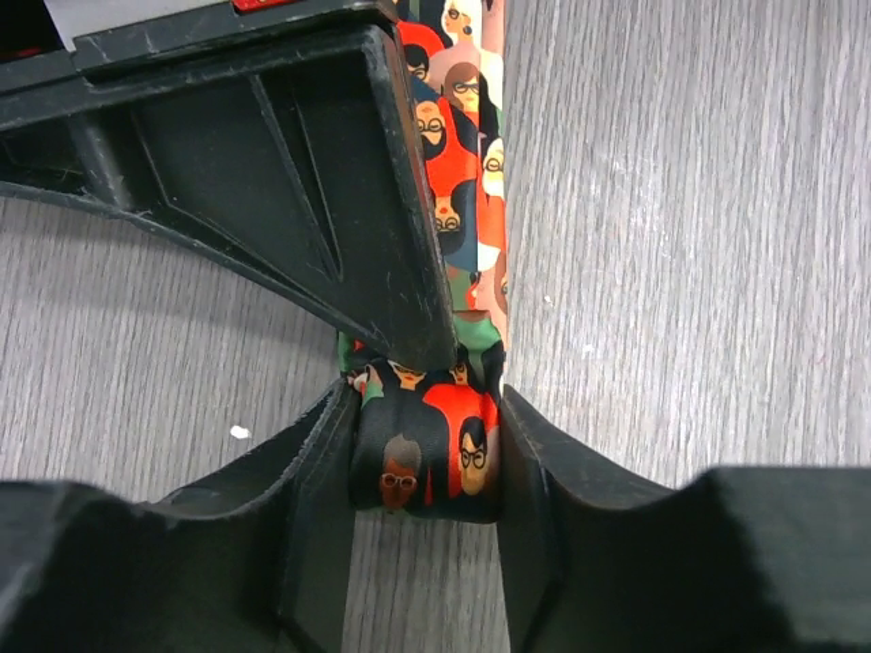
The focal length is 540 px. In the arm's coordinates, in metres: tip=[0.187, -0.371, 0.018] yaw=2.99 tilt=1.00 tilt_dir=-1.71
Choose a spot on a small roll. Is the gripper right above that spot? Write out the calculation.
Small roll: pixel (423, 463)
Spot straight below the gripper: (424, 394)
Offset right in the image ≈ 0.000 m
Offset up in the image ≈ -0.016 m
Image right, in the arm's axes = (cos(yaw), sin(yaw)) = (cos(2.99), sin(2.99)) = (-0.989, 0.151)
Image up, in the arm's axes = (-sin(yaw), cos(yaw)) = (-0.151, -0.989)
Move = offset right × image right + offset up × image up = 0.000 × (-0.989, 0.151) + (-0.016) × (-0.151, -0.989) = (0.002, 0.016) m
New position = tip + move = (0.187, -0.371) + (0.002, 0.016) = (0.189, -0.355) m
Length of the move = √(0.002² + 0.016²) = 0.016 m
Lined up (within 0.02 m)? 0.016 < 0.02, so yes
